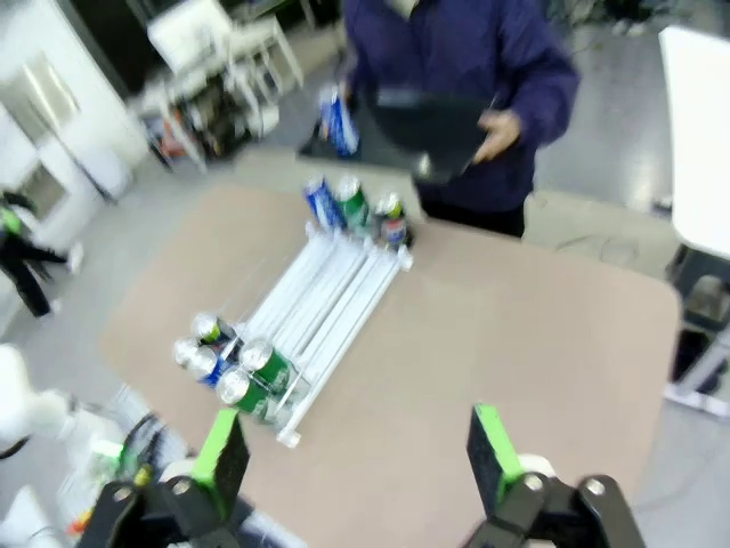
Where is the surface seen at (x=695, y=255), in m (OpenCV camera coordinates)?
(1.052, -0.099, 1.031)

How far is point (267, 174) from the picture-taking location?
8.710ft

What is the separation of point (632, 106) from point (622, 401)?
2417 millimetres

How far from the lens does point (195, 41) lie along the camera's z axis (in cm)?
259.1

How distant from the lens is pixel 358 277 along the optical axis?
0.748 meters

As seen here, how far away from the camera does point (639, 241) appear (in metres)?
1.556

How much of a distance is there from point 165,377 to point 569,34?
12.243ft

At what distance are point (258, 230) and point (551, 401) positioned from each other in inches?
28.36

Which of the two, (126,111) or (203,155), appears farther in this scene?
(126,111)

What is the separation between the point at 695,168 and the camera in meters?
0.652

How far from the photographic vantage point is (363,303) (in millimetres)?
711

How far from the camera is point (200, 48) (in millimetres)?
2651

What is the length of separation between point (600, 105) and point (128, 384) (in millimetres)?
2739

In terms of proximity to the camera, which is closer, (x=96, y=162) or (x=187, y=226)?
(x=187, y=226)

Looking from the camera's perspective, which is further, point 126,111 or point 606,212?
point 126,111

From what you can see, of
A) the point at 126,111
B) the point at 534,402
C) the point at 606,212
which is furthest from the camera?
the point at 126,111

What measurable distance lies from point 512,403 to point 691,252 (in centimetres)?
104.3

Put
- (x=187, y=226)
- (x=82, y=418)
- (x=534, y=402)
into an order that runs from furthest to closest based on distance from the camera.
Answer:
(x=187, y=226)
(x=82, y=418)
(x=534, y=402)

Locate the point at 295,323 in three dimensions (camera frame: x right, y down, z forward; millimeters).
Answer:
(-125, 67, 734)

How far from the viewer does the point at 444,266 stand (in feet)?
2.323

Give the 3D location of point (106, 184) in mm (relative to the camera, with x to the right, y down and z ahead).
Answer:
(-2402, -940, 3249)

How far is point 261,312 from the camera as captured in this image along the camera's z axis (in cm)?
77.5

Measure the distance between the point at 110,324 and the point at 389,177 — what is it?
66.52 inches
